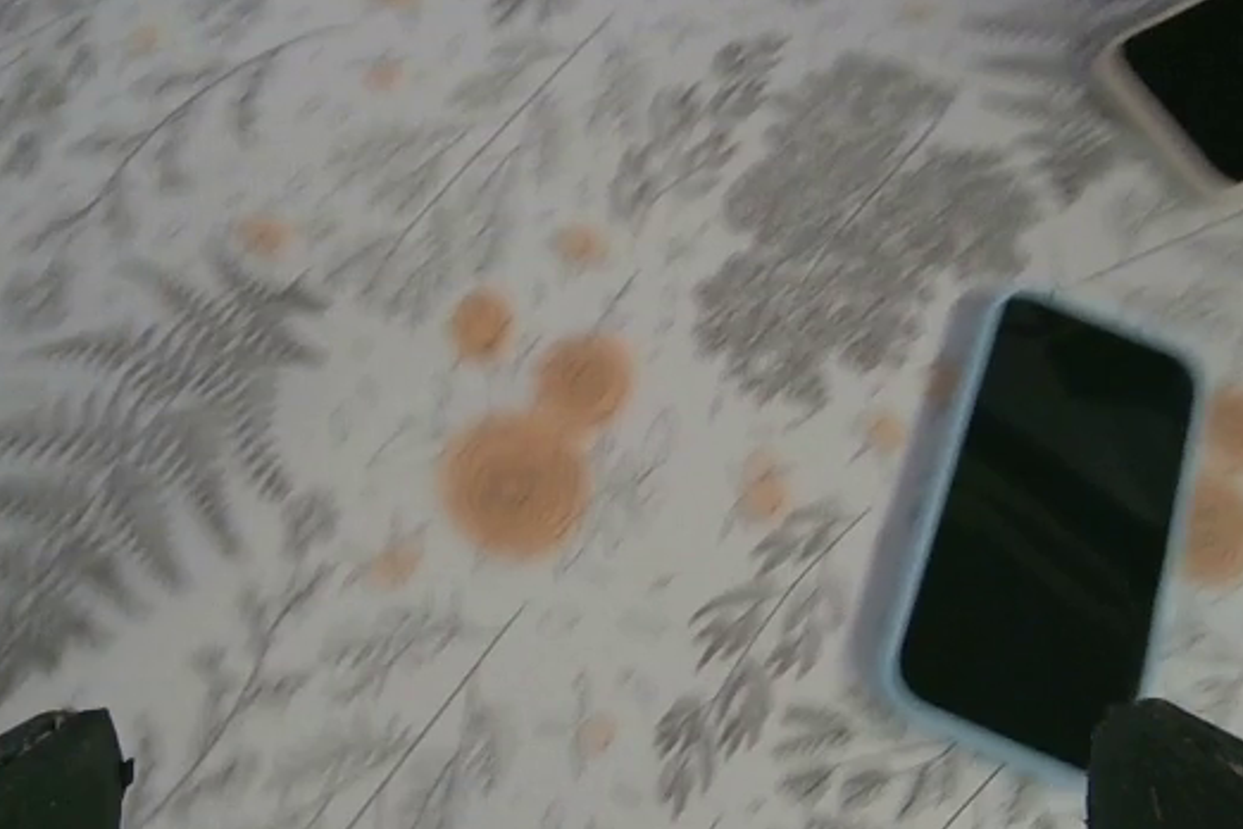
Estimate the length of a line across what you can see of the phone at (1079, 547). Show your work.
Physical span: about 7.8 cm
Edge pixels: (922, 497), (1167, 575)
Span in the image = sqrt((1167 - 922)^2 + (575 - 497)^2) = 257 px
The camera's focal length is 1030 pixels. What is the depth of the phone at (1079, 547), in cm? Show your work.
Depth = focal length * physical span / span in the image = 1030 * 7.8 / 257 = 31.3 cm
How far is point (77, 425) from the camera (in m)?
0.32
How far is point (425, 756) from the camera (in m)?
0.29
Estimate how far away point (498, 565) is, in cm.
31.0
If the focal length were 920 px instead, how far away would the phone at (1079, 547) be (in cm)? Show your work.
Depth = focal length * physical span / span in the image = 920 * 7.8 / 257 = 27.9 cm
